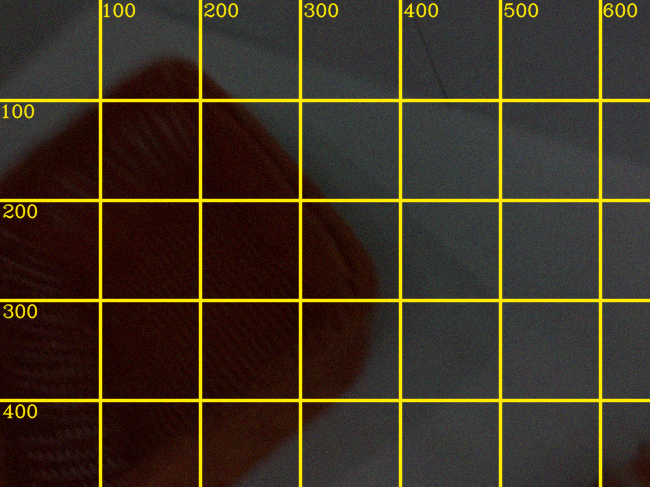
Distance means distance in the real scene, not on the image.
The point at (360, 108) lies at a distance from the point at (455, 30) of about 0.069m.
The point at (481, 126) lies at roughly 0.322m from the camera.
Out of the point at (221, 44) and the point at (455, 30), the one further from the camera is the point at (221, 44).
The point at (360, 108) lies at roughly 0.366m from the camera.
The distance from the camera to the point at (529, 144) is 0.305m.
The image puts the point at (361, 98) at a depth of 0.370m.
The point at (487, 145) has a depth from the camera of 0.316m.
